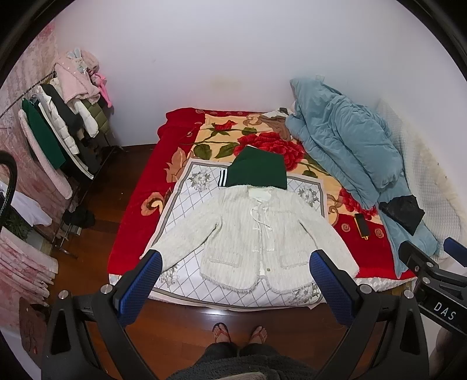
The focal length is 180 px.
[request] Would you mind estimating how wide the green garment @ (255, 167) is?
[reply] ~30.7 cm
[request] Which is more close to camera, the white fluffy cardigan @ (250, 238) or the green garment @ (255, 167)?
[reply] the white fluffy cardigan
